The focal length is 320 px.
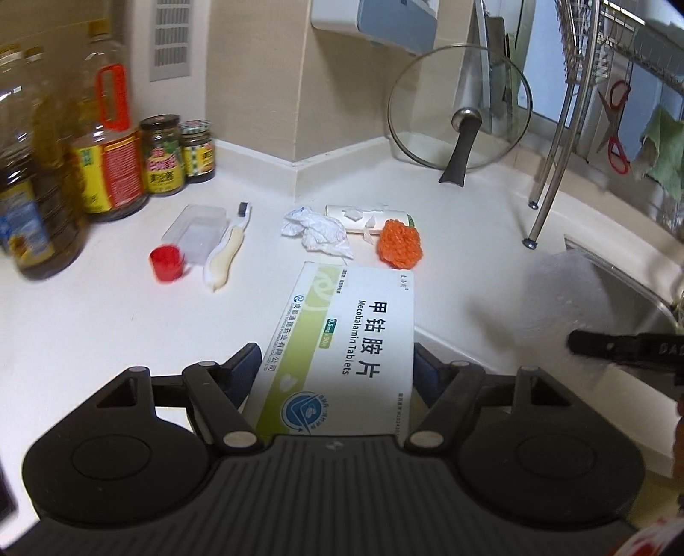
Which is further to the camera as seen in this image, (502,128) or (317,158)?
(502,128)

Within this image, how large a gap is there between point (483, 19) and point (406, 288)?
0.777 metres

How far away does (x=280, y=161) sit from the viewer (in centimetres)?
45.5

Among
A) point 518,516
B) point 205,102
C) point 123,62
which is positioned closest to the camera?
point 518,516

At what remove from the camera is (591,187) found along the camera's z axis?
1.851 ft

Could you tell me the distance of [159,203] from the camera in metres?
0.436

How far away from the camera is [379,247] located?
37.3cm

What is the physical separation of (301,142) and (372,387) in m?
0.399

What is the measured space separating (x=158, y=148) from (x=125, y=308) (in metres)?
0.262

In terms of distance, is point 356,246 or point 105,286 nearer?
point 105,286

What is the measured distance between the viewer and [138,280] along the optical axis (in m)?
0.301

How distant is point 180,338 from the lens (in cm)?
25.6

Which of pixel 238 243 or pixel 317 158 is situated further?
pixel 317 158

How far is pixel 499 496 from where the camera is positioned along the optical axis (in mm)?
40

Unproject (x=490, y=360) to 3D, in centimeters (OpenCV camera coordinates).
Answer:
(15.2, 8.6, 27.6)

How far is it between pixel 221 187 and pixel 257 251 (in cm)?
19.8

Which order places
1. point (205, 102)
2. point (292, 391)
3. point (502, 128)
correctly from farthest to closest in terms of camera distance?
point (502, 128), point (205, 102), point (292, 391)

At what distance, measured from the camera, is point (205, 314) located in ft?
0.923

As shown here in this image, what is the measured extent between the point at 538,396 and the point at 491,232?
47.6cm

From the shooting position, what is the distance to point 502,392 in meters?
0.084

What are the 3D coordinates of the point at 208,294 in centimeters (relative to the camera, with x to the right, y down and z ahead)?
(-12.6, 2.2, 30.4)

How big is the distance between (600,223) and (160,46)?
0.986 meters

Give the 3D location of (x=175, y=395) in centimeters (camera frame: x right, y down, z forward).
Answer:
(-5.1, 3.9, 8.7)
